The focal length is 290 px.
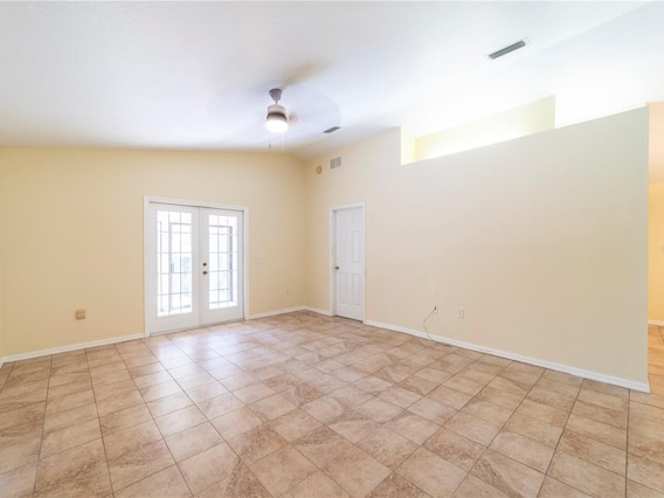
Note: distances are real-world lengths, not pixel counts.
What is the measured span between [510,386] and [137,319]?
4.81 meters

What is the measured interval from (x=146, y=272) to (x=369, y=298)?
3.54 meters

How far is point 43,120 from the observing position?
2822 millimetres

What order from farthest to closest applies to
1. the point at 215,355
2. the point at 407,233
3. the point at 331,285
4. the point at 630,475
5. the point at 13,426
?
1. the point at 331,285
2. the point at 407,233
3. the point at 215,355
4. the point at 13,426
5. the point at 630,475

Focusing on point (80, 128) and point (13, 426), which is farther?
point (80, 128)

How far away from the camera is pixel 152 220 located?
435 centimetres

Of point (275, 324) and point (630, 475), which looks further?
point (275, 324)

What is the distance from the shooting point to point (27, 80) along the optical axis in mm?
2155

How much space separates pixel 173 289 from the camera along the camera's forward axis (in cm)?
459

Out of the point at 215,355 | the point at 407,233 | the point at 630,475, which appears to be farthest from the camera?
the point at 407,233

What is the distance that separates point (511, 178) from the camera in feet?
11.5

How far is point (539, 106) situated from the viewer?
3.52 metres

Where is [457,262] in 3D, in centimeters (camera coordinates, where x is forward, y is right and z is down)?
(394, 170, 18)

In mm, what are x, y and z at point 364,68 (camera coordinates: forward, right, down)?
(2699, 298, -1688)

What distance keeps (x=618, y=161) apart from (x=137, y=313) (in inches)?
240

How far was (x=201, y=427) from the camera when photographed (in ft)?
7.03

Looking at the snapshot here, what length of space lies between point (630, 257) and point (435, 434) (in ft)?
8.42

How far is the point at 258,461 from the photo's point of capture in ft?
5.92

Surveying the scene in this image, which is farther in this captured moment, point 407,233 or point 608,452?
point 407,233

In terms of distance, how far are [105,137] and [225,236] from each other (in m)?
2.22

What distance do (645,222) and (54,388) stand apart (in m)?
5.83

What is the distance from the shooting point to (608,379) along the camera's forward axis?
113 inches

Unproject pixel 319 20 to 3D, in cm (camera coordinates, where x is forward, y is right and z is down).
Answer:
(203, -9, -161)
